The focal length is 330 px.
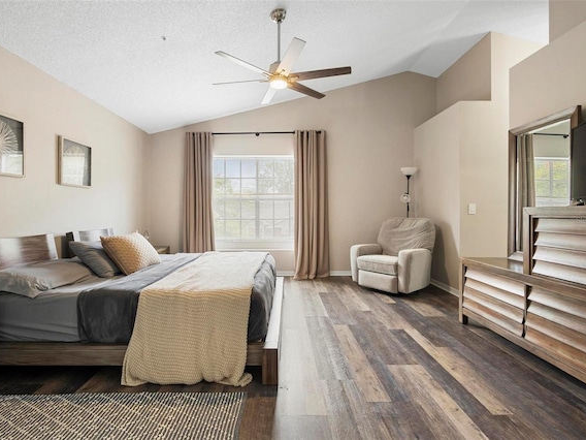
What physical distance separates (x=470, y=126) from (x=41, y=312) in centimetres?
464

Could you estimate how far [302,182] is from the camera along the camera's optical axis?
5.25m

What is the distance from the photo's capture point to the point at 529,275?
237 centimetres

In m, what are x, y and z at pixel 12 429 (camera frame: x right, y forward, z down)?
(-1.37, 1.55, 1.02)

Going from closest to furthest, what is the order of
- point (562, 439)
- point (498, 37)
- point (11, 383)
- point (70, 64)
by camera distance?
point (562, 439) → point (11, 383) → point (70, 64) → point (498, 37)

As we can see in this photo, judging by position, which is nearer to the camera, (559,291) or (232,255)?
(559,291)

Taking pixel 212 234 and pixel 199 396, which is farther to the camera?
pixel 212 234

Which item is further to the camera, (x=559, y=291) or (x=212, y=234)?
(x=212, y=234)

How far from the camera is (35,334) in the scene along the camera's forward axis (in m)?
2.03

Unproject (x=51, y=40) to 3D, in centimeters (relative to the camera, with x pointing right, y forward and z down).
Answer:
(-193, 253, -142)

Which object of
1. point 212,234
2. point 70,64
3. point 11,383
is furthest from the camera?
point 212,234

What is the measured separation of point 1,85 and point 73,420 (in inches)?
99.6

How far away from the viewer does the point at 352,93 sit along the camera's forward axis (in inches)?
213

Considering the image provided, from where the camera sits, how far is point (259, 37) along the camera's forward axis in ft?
10.6

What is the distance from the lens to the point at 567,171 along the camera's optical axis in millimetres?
2749

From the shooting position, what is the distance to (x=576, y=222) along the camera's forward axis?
2058 millimetres

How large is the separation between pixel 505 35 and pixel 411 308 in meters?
3.55

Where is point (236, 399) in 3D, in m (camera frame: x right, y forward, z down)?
(-0.32, 1.82, 1.01)

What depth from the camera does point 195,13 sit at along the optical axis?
2626 mm

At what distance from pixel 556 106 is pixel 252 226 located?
163 inches

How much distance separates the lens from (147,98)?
3.99m

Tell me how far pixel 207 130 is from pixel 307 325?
3.71 meters

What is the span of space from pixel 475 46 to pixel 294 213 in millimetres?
3362
